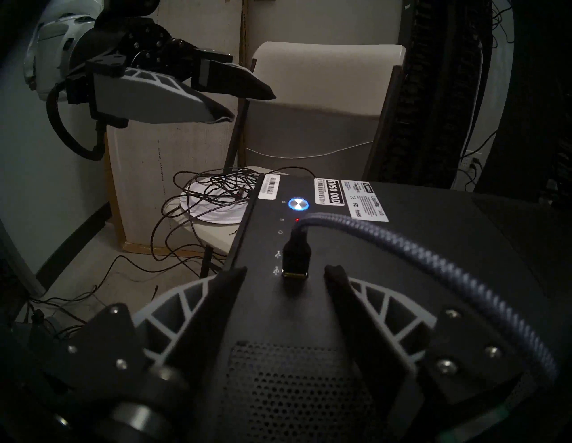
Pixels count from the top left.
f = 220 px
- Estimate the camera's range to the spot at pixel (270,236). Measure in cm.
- about 15.2 cm
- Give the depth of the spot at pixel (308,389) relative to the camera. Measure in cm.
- about 7.8 cm
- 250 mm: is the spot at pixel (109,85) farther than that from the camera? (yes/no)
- no
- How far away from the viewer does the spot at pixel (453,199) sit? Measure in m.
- about 0.206 m
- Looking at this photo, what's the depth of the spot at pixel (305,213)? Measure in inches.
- about 6.9 in
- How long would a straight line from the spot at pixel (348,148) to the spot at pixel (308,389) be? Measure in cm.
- about 104.4 cm
